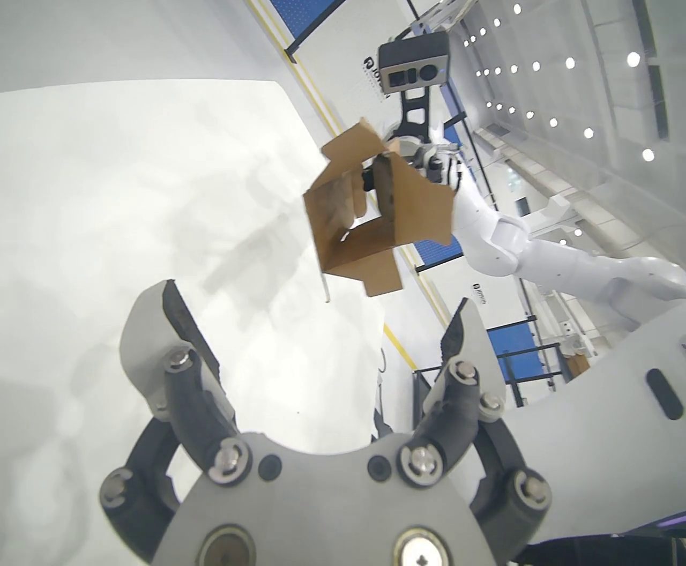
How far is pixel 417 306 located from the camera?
3.050 meters

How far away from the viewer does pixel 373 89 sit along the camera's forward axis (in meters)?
2.475

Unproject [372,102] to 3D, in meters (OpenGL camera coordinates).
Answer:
(0.451, 1.889, -2.547)

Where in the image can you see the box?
(375, 215)

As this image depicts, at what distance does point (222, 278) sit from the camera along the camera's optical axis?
0.289 m

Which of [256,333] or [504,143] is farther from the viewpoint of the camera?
[504,143]

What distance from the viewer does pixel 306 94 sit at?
2.566m

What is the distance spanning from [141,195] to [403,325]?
2.521m

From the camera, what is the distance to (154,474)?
0.069m

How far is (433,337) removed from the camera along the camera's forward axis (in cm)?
313.6

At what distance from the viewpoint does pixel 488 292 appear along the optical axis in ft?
11.053

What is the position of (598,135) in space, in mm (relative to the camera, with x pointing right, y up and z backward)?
(4479, 2516, -3806)

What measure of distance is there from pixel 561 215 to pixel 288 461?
6.426m

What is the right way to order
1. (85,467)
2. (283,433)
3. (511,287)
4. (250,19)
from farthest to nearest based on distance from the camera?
(511,287) > (250,19) > (283,433) > (85,467)

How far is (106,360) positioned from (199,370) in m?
0.162

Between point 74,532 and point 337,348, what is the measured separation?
35.9cm

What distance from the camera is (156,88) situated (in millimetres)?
288

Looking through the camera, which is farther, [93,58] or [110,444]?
[93,58]
